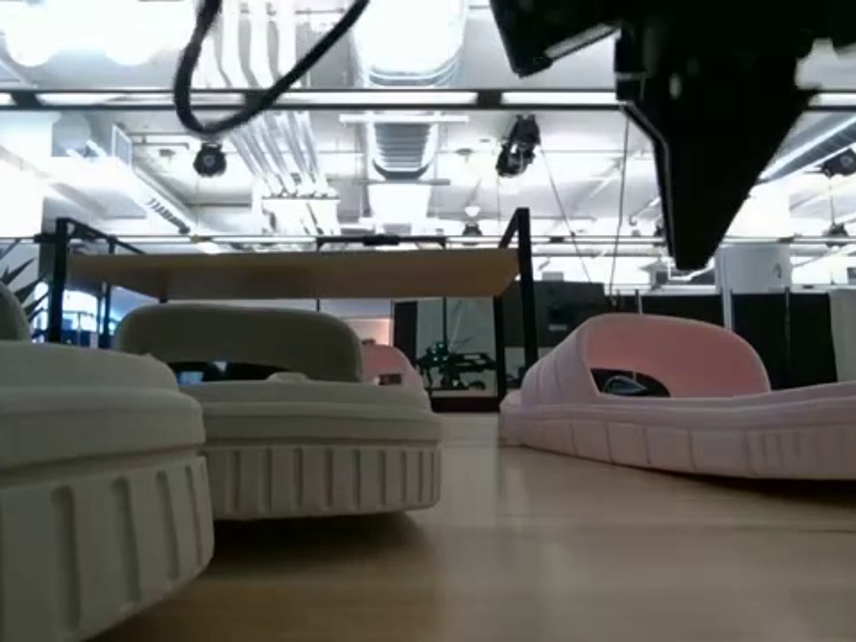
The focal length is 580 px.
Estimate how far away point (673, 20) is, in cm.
15.8
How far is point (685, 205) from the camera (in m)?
0.231
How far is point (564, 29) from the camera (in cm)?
22.7
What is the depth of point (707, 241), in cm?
23.6
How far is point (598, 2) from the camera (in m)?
0.221
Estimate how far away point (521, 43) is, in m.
0.234
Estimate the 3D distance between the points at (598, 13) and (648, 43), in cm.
7.1
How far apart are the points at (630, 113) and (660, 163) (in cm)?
2.8
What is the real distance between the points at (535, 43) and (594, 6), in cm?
2.4
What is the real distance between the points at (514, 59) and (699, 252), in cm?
11.0
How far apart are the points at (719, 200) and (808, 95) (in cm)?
4.4
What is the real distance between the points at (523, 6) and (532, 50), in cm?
2.2
